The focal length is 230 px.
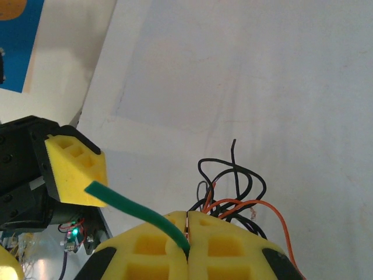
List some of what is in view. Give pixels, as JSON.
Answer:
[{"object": "green cable", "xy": [137, 208]}]

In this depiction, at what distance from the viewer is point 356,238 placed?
14.1cm

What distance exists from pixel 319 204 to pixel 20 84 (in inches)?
27.19

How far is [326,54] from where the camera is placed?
0.172 m

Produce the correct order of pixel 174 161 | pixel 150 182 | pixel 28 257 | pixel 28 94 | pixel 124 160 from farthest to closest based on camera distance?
pixel 28 257 > pixel 28 94 > pixel 124 160 > pixel 150 182 > pixel 174 161

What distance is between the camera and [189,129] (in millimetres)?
273

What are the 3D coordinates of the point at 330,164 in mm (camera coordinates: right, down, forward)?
(101, 17, 158)

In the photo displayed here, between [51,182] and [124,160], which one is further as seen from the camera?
[124,160]

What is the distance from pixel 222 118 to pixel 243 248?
18.1 centimetres

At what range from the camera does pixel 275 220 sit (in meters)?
0.180

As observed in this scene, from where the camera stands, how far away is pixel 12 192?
0.554 feet

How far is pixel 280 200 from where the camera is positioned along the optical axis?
0.180m

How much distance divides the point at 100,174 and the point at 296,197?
14.4 cm

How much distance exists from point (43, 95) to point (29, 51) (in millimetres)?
113

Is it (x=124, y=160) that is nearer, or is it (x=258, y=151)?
(x=258, y=151)

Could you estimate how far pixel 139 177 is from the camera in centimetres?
33.7

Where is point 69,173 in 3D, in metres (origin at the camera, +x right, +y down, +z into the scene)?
(-0.084, 0.024, 0.164)

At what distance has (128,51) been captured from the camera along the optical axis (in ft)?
1.451
